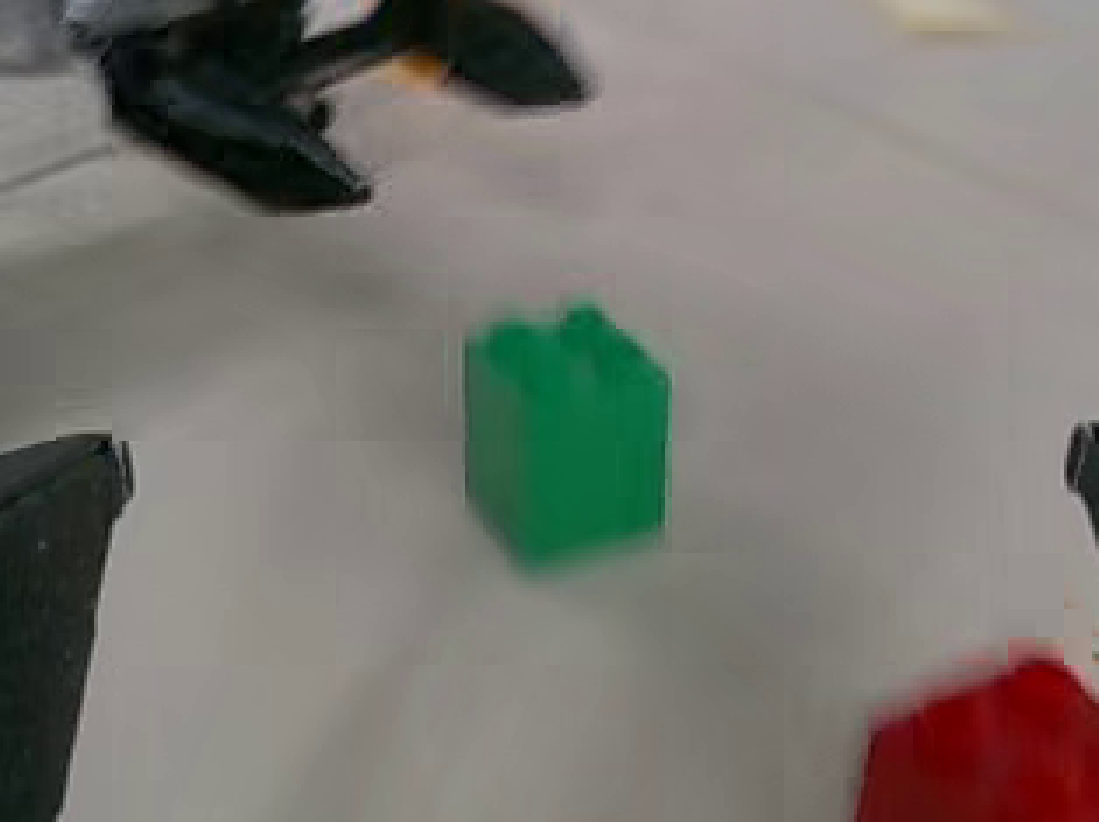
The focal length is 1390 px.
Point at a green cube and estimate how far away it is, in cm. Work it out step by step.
Pixel: (565, 400)
Endpoints: (568, 313), (568, 561)
Span in the image = 561 - 313 = 248 px
Physical span ~ 4.9 cm
Distance from the camera = focal length * physical span / span in the image = 1390 * 4.9 / 248 = 27.5 cm
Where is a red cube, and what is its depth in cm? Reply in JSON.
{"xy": [1016, 813], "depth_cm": 17.2}
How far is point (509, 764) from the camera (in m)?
0.23
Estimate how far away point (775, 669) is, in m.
0.24
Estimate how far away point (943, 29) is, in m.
0.60
